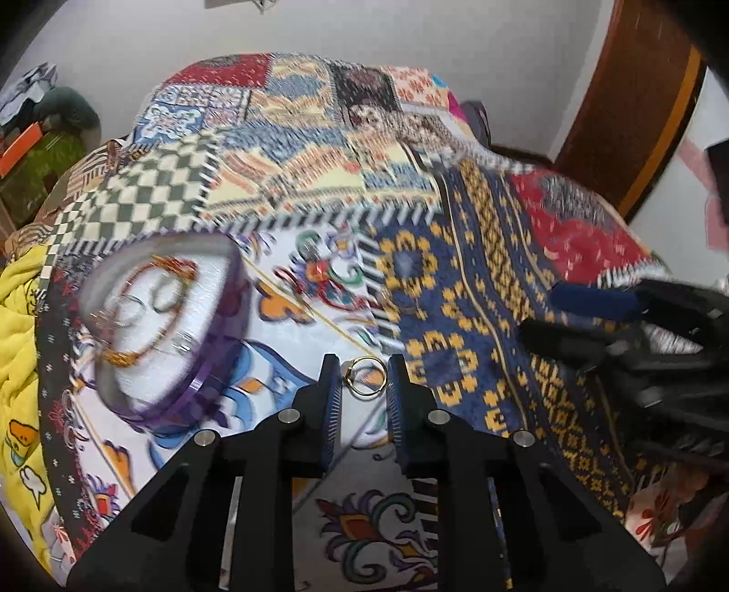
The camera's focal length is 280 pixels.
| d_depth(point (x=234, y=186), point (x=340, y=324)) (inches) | 1.2 |
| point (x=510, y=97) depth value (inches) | 48.7 |
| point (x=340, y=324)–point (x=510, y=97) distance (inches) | 73.9 |
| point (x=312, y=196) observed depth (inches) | 6.8 |
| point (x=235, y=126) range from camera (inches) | 8.6 |
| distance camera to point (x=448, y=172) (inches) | 8.1 |
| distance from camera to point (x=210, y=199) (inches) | 6.7 |
